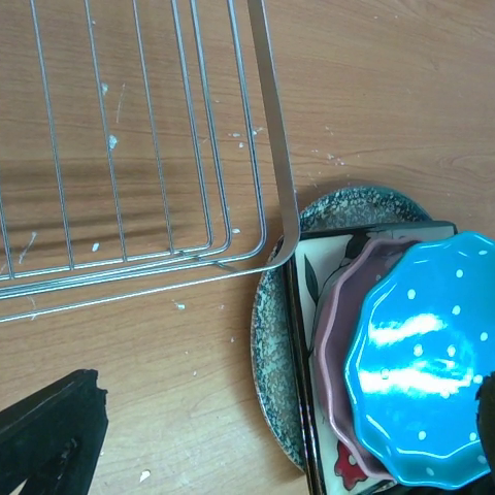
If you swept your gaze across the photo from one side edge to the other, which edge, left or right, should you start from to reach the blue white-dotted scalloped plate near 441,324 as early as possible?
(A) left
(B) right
B
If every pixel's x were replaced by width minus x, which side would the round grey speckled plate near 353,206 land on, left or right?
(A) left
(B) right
A
